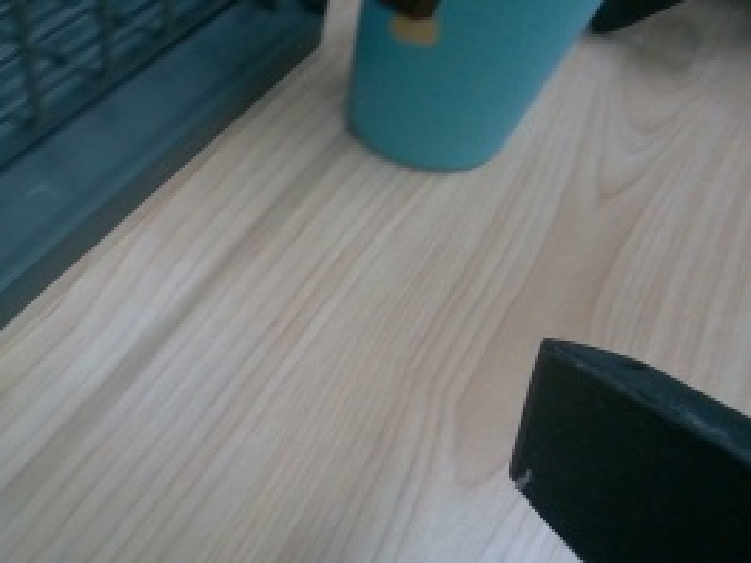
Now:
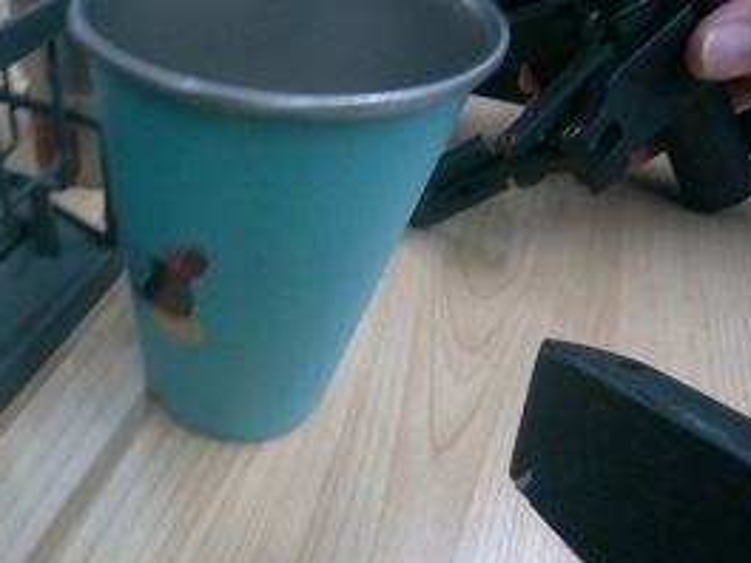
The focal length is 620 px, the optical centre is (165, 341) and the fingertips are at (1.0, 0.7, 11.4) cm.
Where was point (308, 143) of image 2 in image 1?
out of view
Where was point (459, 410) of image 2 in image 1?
[626, 172]
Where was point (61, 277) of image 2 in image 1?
[278, 28]
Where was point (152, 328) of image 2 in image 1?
[384, 40]
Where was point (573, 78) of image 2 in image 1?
out of view
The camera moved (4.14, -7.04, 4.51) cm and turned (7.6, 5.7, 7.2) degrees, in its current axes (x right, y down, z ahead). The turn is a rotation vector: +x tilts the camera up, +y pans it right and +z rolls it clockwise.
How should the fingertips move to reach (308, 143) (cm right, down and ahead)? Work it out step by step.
Match in image 1: out of view, so can't triangulate
Depth by eye ≈ 10.2 cm
Right of the camera = (x − centre x) × depth / focal length = (308 − 165) × 10.2 / 620 = 2.4 cm
Down from the camera = (y − centre y) × depth / focal length = (143 − 341) × 10.2 / 620 = -3.3 cm
Offset = (right, down, depth) − fingertips = (2.4, -3.3, 10.2) − (1.0, 0.7, 11.4) = (1.4, -4.0, -1.2) cm
Between the fingers? no
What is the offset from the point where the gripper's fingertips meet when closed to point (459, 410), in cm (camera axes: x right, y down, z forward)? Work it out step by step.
Match in image 1: (626, 172)
Lens distortion: small
Without the rotation = (626, 172) rotated by (-7.6, -5.7, -7.2) degrees = (508, 218)
Parallax in y = 218 − 410 = -192 px
Pixels from centre = 218 − 341 = -123 px
Depth = (focal length × move down − pixels from centre × move ahead) / parallax = (620 × (-7.04) − (-123) × 4.51) / (-192) = (-4364.8 − (-554.73)) / (-192) = -3810.07 / (-192) = 19.8 cm
Right of the camera = (x − centre x) × depth / focal length = (459 − 165) × 19.8 / 620 = 9.4 cm
Down from the camera = (y − centre y) × depth / focal length = (410 − 341) × 19.8 / 620 = 2.2 cm
Offset = (right, down, depth) − fingertips = (9.4, 2.2, 19.8) − (1.0, 0.7, 11.4) = (8.4, 1.5, 8.4) cm
Between the fingers? no
